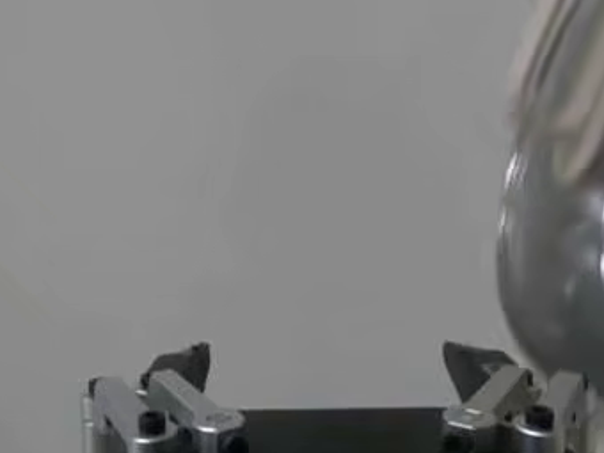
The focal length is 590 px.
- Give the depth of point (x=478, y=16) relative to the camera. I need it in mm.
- ~565 millimeters.
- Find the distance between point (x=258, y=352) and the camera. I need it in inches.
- ~25 inches.
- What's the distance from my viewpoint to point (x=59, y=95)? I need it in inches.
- ~23 inches.
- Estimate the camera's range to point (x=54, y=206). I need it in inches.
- ~24 inches.
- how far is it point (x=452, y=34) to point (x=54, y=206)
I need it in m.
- ~0.44 meters.
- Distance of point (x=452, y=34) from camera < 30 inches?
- Yes.
